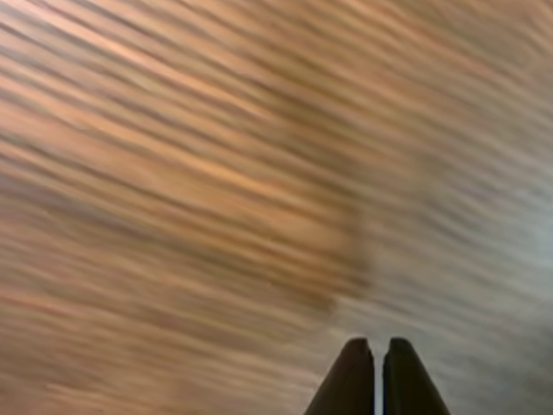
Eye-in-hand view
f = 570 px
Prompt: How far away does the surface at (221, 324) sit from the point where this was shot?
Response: Its depth is about 10.8 centimetres.

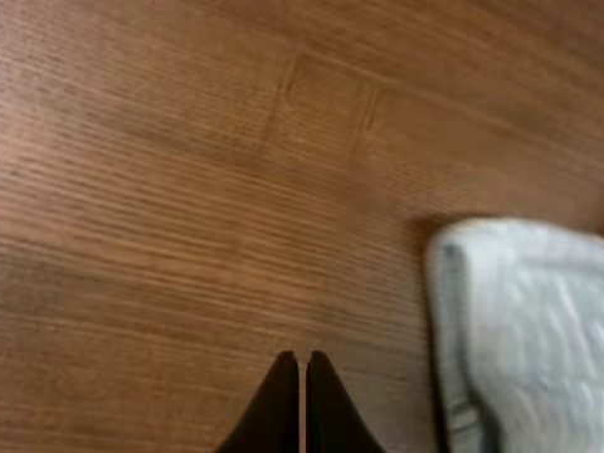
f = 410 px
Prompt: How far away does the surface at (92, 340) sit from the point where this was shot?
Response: Its depth is about 14.5 centimetres.

